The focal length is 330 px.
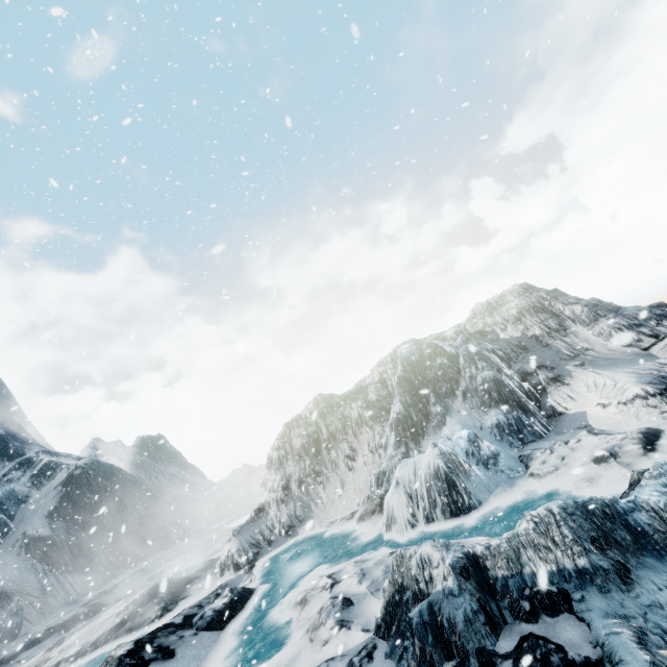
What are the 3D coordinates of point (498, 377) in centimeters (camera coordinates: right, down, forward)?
(630, 169, 1271)

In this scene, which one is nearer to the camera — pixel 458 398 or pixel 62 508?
pixel 458 398

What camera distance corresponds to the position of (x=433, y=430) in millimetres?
12867

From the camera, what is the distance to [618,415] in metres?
9.13

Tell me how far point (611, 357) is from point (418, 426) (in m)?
7.59

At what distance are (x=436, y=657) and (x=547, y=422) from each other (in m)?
9.40

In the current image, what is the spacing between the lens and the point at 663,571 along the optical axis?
343 cm

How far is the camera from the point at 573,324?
14.6 m

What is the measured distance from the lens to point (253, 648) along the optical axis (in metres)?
7.26

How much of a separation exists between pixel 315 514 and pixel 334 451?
10.5ft

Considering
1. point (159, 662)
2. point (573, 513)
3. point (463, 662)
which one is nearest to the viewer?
point (463, 662)

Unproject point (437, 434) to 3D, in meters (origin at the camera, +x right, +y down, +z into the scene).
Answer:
(3.92, 3.80, 12.59)

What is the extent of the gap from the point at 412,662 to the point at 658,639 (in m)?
2.37

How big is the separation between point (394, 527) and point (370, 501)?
275cm

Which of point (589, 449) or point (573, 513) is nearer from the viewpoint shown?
point (573, 513)

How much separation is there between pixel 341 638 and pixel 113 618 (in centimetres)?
1338

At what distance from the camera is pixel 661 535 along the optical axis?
367 cm

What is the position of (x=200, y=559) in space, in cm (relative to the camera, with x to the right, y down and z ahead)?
(-712, 1208, 1786)

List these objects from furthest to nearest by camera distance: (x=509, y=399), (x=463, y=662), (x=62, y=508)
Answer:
(x=62, y=508) → (x=509, y=399) → (x=463, y=662)

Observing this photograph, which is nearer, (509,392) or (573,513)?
(573,513)

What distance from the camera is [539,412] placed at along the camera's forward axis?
37.9 ft

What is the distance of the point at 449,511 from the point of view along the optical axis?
8242 millimetres

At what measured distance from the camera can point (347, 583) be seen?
23.6 ft
